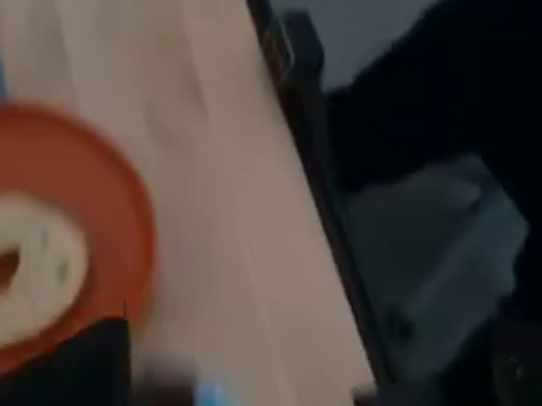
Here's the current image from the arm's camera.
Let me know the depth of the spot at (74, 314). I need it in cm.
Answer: The z-distance from the camera to the spot at (74, 314) is 40.6 centimeters.
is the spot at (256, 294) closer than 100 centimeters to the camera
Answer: yes
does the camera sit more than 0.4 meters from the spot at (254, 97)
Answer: yes
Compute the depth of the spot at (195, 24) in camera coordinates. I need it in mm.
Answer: Seen from the camera, the spot at (195, 24) lies at a depth of 550 millimeters.
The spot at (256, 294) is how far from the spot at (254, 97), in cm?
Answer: The distance from the spot at (254, 97) to the spot at (256, 294) is 15.9 centimeters.
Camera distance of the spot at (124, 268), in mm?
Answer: The z-distance from the camera to the spot at (124, 268) is 423 millimeters.
